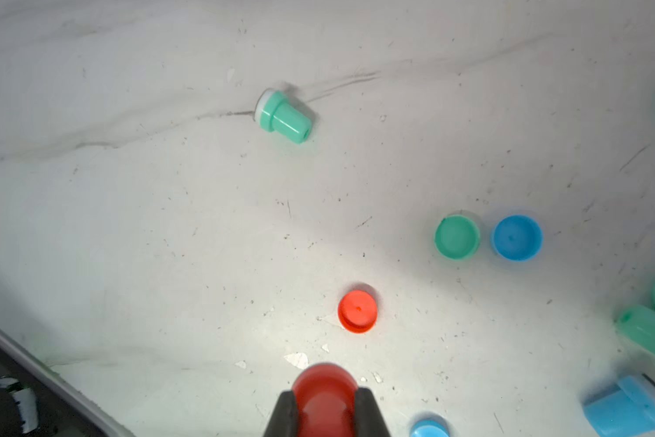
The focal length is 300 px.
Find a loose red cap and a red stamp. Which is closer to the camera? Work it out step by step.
Loose red cap: pixel (357, 311), depth ≈ 20.3 cm
Red stamp: pixel (324, 429), depth ≈ 7.5 cm
Depths: 7.5 < 20.3
Closer to the camera: red stamp
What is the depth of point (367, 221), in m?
0.203
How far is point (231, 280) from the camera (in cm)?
22.8
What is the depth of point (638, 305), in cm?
16.0
